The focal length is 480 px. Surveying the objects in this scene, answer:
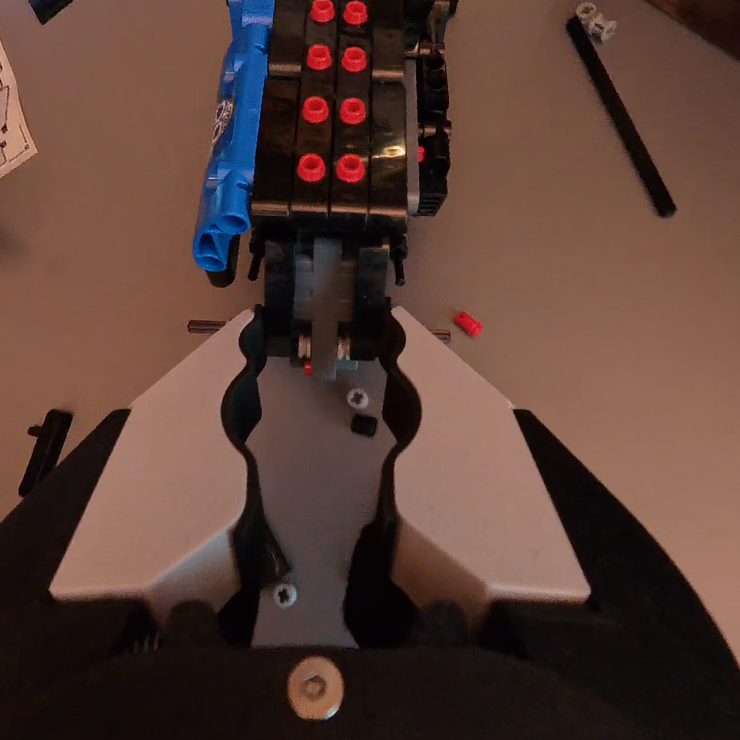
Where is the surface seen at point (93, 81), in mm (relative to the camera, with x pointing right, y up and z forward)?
(-160, 166, 255)

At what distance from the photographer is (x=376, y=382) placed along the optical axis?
0.603 ft

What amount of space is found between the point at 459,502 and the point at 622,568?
22mm

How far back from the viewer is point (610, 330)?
0.569 ft

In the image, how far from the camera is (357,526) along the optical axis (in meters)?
0.173

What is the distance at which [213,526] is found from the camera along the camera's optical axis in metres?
0.069

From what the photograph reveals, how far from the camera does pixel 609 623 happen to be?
64 millimetres

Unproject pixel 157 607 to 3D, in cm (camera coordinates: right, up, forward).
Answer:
(-2.8, -3.1, 6.1)

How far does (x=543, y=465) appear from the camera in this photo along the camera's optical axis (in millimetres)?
85

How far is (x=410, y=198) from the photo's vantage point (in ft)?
0.386

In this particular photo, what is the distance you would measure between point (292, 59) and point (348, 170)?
0.033 meters

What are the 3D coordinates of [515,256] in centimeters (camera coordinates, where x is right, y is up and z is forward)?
(5.3, 4.3, 18.6)

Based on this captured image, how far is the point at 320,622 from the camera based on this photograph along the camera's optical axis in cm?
16.8

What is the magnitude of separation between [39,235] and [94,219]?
0.113 ft

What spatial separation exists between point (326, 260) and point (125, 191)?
0.554ft

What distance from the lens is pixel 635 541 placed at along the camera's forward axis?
0.244ft
